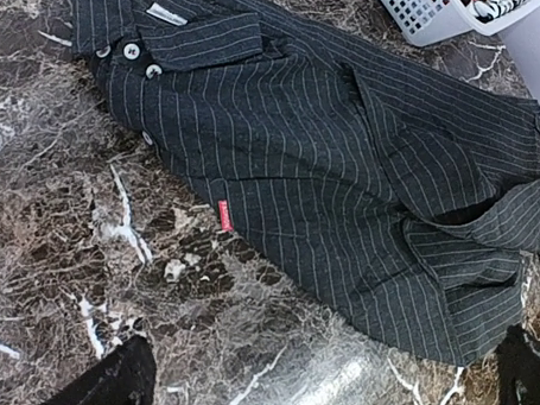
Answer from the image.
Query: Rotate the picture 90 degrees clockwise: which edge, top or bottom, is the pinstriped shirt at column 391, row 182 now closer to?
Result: bottom
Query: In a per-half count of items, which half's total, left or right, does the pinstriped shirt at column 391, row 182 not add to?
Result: left
